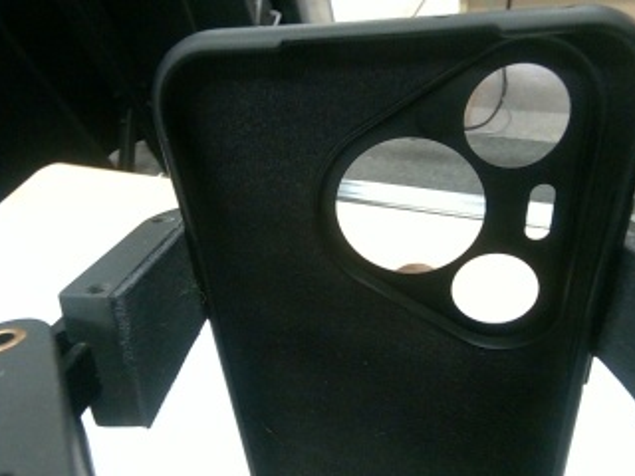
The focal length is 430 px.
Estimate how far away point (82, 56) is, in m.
1.29
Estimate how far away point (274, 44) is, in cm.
7.0
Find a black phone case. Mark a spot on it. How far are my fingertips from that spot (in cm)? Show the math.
Where the fingertips would meet: at (384, 271), depth ≈ 11.2 cm
Black phone case: at (383, 387), depth ≈ 9.6 cm
Forward = object depth - fingertip depth = 9.6 - 11.2 = -1.6 cm
Right of the fingertips ≈ -0.1 cm
Down from the fingertips ≈ 2.5 cm
Straight-line distance = sqrt(forward^2 + right^2 + down^2) = sqrt((-1.6)^2 + (-0.1)^2 + 2.5^2) = 3.0 cm
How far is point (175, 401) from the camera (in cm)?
31.1
